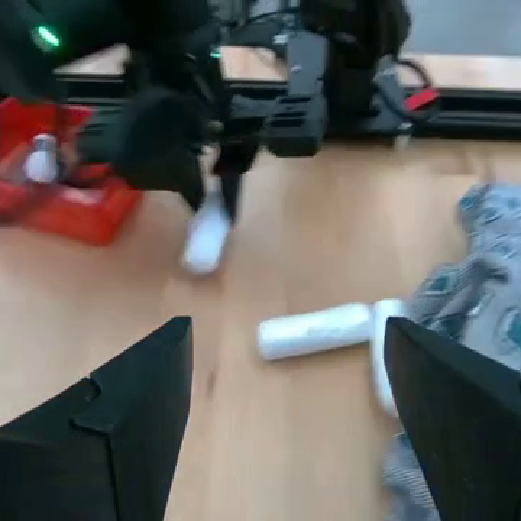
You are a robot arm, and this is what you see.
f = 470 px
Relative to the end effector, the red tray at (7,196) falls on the left.
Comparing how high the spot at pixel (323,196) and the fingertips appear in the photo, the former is higher.
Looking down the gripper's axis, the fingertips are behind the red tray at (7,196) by 26.0 centimetres.
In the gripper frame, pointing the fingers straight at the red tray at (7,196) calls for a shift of 20.0 centimetres left and 2.7 centimetres down.
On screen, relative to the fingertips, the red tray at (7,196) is higher.
